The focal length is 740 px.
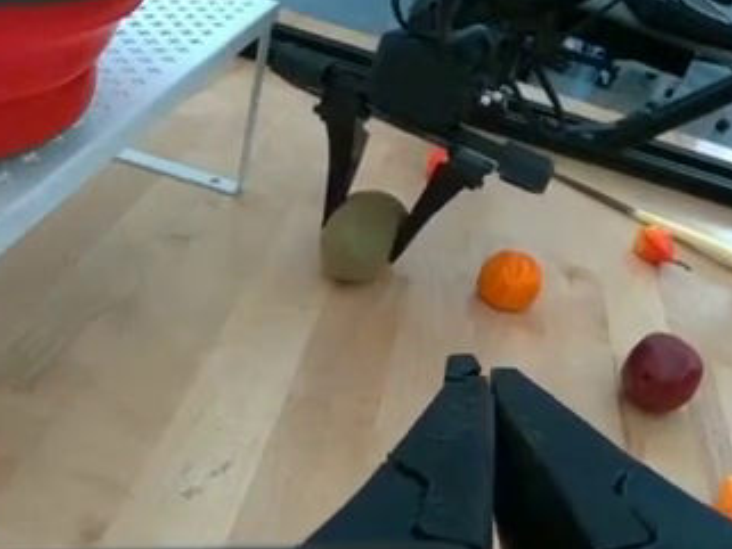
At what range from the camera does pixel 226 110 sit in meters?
0.629

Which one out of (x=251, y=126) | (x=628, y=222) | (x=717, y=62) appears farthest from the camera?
(x=717, y=62)

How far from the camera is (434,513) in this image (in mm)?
64

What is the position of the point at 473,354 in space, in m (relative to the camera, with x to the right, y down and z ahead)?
(0.065, 0.048, 0.445)

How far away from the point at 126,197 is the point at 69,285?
9.8 centimetres

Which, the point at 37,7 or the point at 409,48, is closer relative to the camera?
the point at 37,7

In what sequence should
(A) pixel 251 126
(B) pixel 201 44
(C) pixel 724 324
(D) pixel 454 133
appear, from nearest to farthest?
1. (B) pixel 201 44
2. (D) pixel 454 133
3. (A) pixel 251 126
4. (C) pixel 724 324

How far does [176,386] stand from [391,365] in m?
0.118

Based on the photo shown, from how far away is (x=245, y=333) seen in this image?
41.7 centimetres

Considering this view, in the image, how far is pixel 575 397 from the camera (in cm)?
43.2

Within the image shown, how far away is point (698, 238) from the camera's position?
62.1 cm

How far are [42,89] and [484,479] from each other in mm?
203

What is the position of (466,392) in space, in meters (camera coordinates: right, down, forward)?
(0.013, 0.015, 0.095)

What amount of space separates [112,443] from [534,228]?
0.371 metres

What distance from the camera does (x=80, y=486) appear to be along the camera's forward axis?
317 millimetres

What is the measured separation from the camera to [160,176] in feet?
1.725

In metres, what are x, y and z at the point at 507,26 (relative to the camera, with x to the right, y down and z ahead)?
(0.087, -0.152, 0.445)

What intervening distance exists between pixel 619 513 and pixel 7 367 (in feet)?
1.159

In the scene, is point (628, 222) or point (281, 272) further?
point (628, 222)

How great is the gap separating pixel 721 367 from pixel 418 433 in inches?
18.76

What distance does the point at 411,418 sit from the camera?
15.42 inches

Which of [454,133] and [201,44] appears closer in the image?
[201,44]

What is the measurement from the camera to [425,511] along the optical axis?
0.212ft
